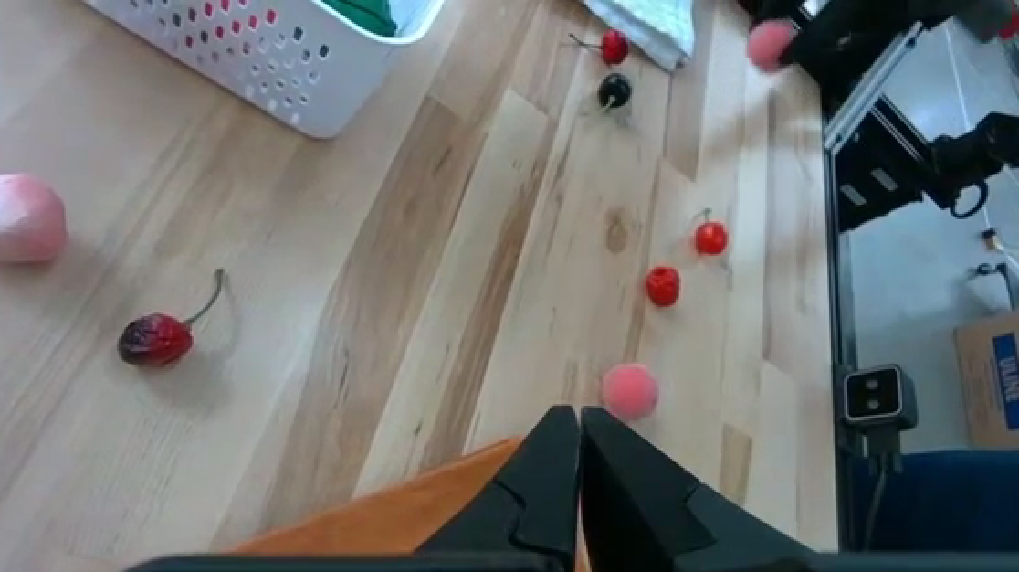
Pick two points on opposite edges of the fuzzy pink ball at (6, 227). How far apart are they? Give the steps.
Real span ≈ 2.8 cm
Edge pixels: (6, 176), (6, 262)
Span in the image = 262 - 176 = 86 px
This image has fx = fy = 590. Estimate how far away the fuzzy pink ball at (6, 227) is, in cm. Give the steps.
Depth = focal length · real span / span in the image = 590 · 2.8 / 86 = 19.2 cm
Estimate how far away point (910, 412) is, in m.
0.45
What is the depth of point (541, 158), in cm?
38.2
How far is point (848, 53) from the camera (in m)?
0.66
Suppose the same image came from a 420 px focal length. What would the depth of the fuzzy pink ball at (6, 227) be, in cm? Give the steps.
Depth = focal length · real span / span in the image = 420 · 2.8 / 86 = 13.7 cm
